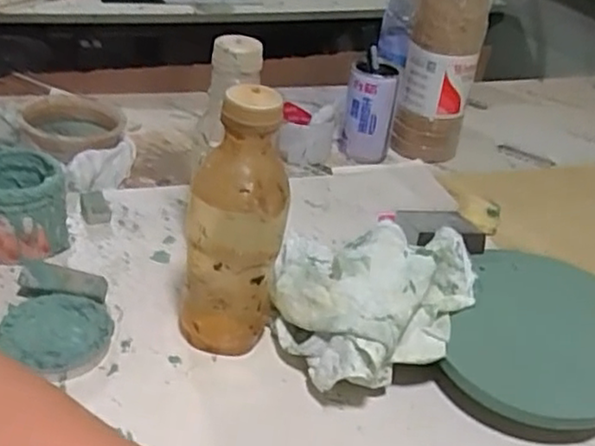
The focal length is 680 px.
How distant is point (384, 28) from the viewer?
102.5cm

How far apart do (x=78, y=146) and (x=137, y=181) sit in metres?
0.078

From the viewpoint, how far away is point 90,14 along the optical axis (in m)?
1.359

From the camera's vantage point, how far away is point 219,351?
1.744 feet

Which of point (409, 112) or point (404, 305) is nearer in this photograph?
point (404, 305)

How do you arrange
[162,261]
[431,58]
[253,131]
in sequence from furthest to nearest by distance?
[431,58] → [162,261] → [253,131]

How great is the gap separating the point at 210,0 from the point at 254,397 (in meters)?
1.075

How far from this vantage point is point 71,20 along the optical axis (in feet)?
4.395

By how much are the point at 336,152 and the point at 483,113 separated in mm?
296

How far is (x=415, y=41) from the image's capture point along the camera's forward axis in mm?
834

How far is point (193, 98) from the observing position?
1011 millimetres

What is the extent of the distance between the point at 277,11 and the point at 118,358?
42.78 inches

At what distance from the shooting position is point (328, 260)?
2.144 feet

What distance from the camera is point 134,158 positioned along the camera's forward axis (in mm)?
822

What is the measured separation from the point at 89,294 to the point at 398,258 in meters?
0.254

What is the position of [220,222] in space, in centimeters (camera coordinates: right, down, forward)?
(-5.3, 0.0, 46.2)

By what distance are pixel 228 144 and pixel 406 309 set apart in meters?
0.173

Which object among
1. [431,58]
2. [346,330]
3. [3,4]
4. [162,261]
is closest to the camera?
[346,330]

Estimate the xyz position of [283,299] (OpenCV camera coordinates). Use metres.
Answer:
(-0.012, 0.061, 0.541)

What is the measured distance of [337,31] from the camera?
150.1cm

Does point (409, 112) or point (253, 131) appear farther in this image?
point (409, 112)

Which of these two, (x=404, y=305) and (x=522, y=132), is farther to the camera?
(x=522, y=132)

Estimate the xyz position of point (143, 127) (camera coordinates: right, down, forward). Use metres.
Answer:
(-0.210, -0.131, 0.916)
